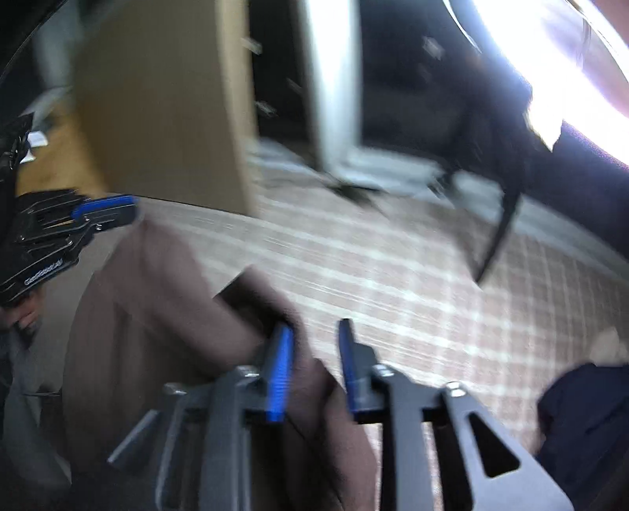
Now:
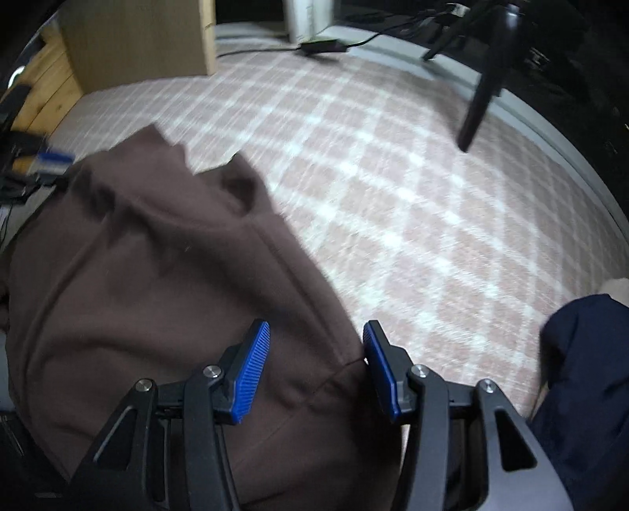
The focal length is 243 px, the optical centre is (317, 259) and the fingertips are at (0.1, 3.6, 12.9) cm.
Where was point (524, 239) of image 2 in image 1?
[524, 341]
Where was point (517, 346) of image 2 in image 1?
[520, 419]
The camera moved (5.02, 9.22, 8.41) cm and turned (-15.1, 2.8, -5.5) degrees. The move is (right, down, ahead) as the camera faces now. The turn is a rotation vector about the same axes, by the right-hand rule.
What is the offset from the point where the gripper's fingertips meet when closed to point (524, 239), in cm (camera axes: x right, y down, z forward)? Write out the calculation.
In image 1: (524, 341)
Lens distortion: too large to triangulate
Depth ~ 17.7 cm
Right of the camera ~ 20.8 cm
Down from the camera ~ -2.0 cm
Offset = (right, down, depth) - fingertips = (20.8, -2.0, 17.7) - (0.1, 3.6, 12.9) = (20.7, -5.6, 4.8) cm
Would closing now pinch that exact spot? no
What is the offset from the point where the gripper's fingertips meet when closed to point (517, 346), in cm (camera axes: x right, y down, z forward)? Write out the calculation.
In image 1: (520, 419)
Lens distortion: too large to triangulate
Depth ~ 15.0 cm
Right of the camera ~ 17.8 cm
Down from the camera ~ 7.8 cm
Offset = (right, down, depth) - fingertips = (17.8, 7.8, 15.0) - (0.1, 3.6, 12.9) = (17.7, 4.2, 2.1) cm
Would closing now pinch that exact spot? no
